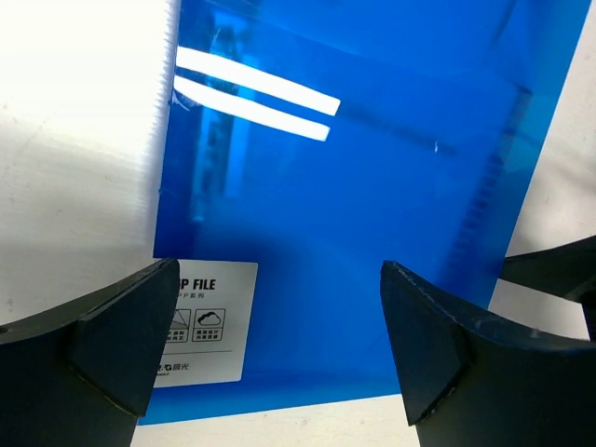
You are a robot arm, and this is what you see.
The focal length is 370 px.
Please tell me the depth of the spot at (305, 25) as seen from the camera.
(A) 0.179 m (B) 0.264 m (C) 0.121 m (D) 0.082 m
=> (A)
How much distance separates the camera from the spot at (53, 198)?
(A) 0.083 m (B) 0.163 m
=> (B)
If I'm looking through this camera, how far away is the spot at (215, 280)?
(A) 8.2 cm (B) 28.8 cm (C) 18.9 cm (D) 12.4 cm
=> (C)
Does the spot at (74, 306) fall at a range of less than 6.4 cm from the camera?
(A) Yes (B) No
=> (B)
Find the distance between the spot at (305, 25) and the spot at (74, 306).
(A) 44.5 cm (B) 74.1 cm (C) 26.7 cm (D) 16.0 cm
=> (D)
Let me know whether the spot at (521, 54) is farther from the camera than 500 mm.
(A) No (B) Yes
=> (A)
